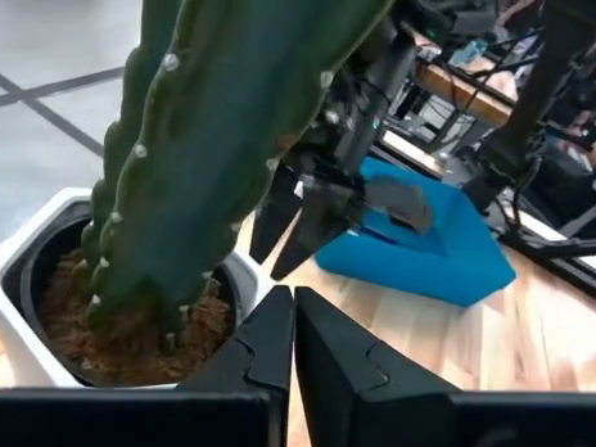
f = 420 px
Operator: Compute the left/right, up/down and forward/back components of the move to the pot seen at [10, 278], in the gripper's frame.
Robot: left: 12.4 cm; down: 2.7 cm; forward: 7.3 cm
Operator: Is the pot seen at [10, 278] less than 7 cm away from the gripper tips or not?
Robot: no
